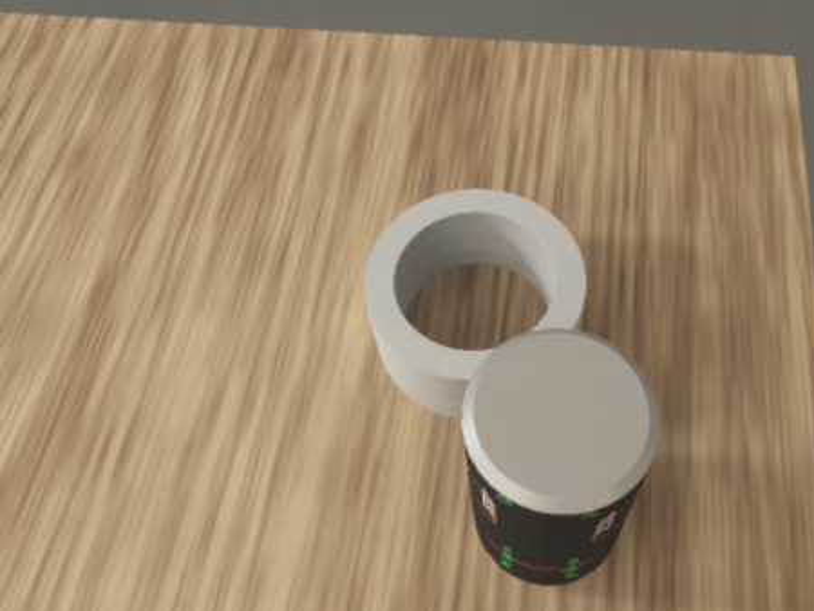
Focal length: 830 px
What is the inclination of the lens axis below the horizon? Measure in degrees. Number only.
60

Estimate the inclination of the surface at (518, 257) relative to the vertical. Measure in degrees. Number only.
0

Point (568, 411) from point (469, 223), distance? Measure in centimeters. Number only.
16.3

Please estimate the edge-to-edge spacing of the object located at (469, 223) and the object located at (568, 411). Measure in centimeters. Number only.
1.7

